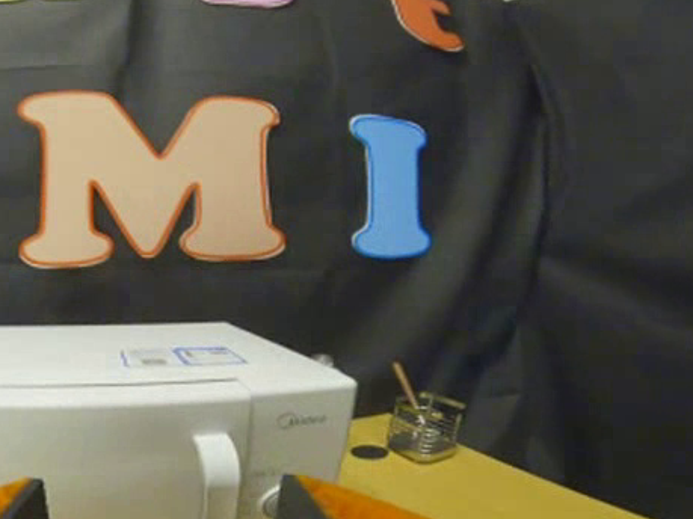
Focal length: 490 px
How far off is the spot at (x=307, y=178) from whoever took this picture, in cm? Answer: 70.1 centimetres
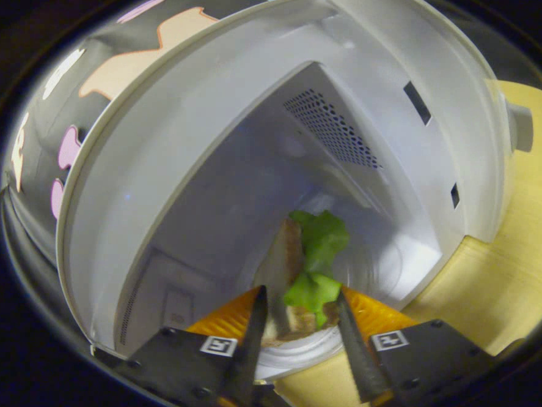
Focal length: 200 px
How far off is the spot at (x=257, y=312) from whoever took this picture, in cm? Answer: 9.8 centimetres
